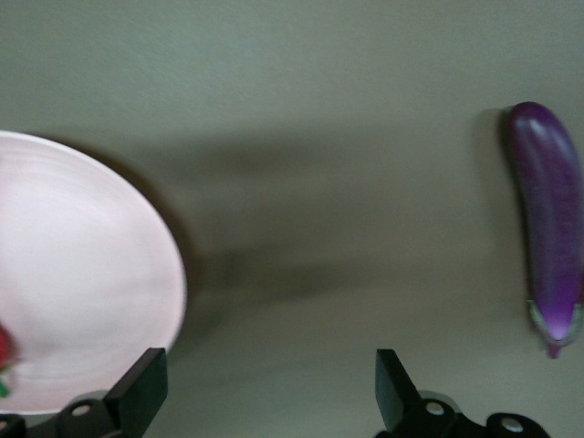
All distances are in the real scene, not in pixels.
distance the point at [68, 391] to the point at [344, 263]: 227 millimetres
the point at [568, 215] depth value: 267 millimetres
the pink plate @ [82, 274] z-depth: 248 millimetres
